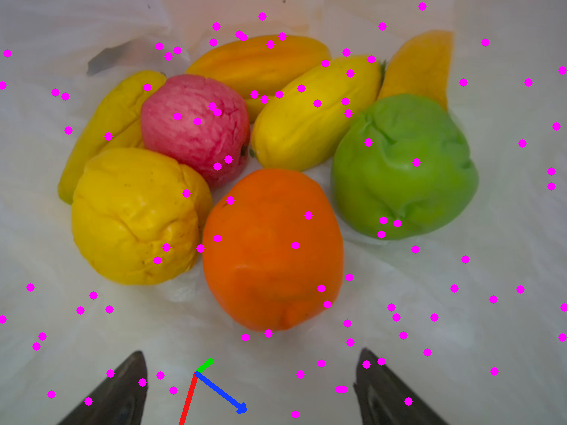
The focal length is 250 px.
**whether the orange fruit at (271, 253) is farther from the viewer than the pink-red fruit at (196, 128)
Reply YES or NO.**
NO

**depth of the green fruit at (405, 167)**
12.4 centimetres

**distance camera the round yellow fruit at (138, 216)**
10.4 centimetres

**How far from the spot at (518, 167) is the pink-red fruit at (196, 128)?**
22.7 centimetres

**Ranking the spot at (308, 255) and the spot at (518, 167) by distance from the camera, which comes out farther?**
the spot at (518, 167)

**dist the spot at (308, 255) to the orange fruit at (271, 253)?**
1.6 centimetres

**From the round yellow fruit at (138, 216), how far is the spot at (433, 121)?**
14.7 centimetres

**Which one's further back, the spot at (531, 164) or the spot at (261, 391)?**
the spot at (531, 164)

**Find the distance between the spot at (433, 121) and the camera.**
13.2 centimetres

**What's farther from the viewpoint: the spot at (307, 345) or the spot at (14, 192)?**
the spot at (14, 192)

